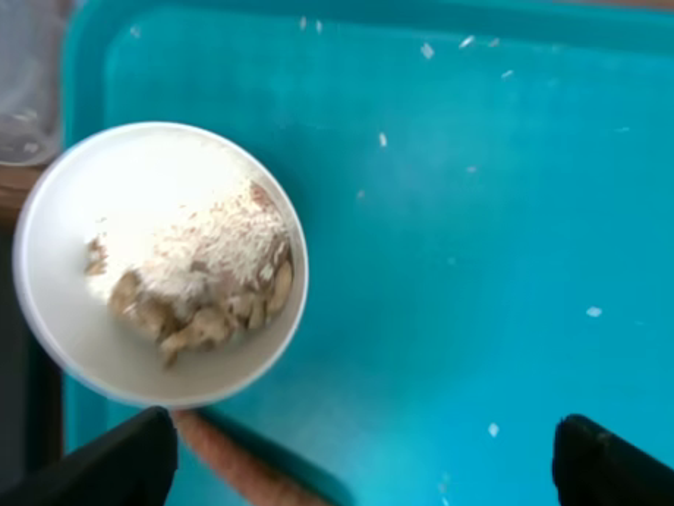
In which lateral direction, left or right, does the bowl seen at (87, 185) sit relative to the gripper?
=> Left
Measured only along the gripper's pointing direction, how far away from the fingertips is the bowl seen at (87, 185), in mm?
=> 128 mm
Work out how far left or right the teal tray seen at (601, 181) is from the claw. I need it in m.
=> 0.123 m right
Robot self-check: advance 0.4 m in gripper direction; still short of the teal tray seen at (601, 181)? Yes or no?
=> No
